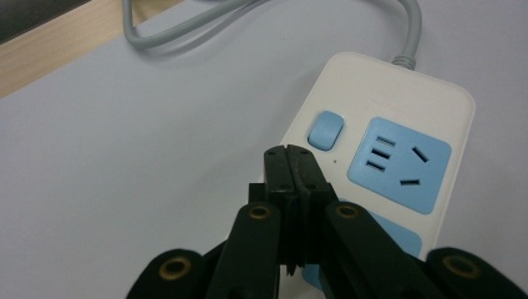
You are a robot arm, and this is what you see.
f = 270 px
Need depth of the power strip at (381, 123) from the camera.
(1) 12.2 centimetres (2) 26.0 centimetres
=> 1
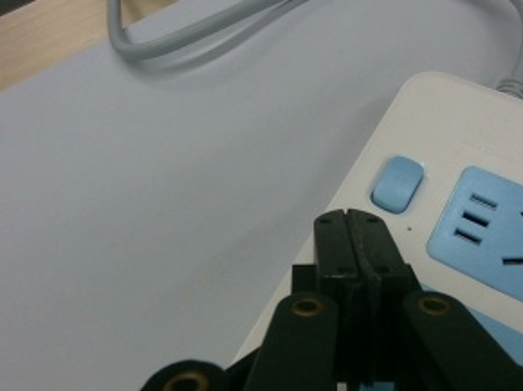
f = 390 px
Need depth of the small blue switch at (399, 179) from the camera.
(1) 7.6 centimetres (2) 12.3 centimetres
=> 2
